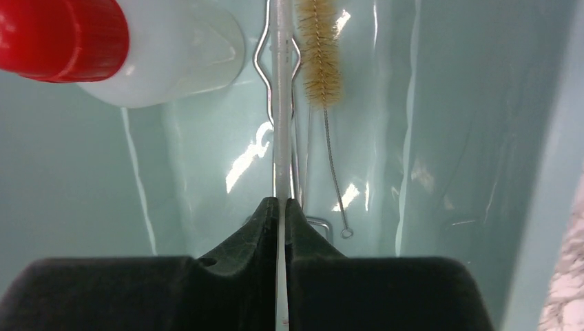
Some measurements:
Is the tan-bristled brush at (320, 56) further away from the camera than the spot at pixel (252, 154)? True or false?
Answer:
false
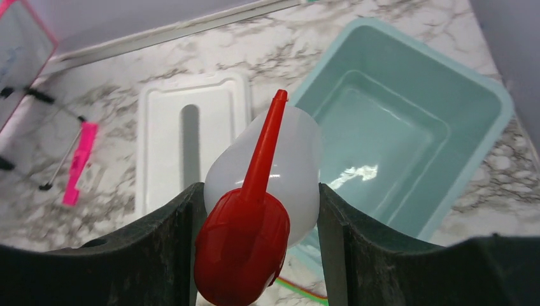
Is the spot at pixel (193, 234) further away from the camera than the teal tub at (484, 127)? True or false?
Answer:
false
